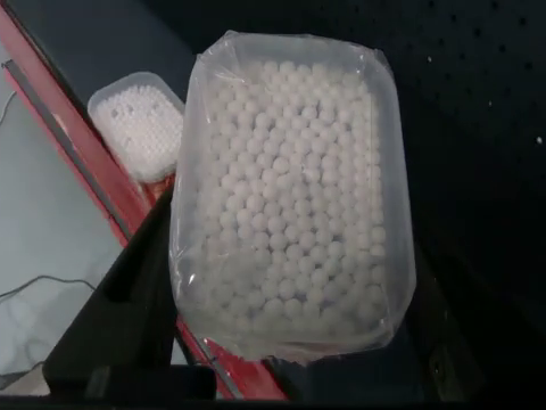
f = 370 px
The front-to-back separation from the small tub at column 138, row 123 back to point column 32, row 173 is 1.09 metres.
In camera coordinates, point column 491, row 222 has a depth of 0.33 metres.
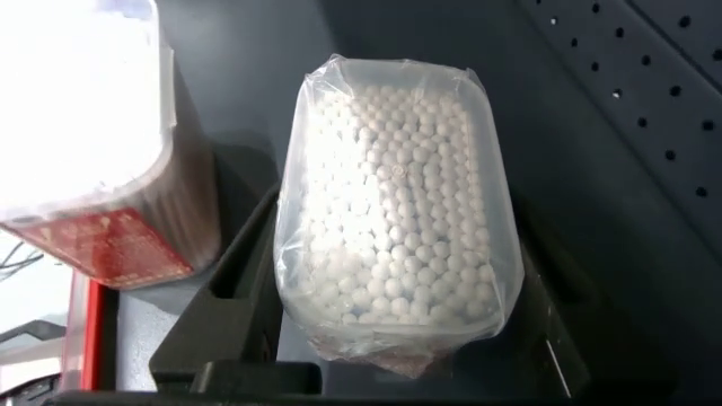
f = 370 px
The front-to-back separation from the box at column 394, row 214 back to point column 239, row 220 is 0.10 metres.
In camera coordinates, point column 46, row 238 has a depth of 0.11 metres.
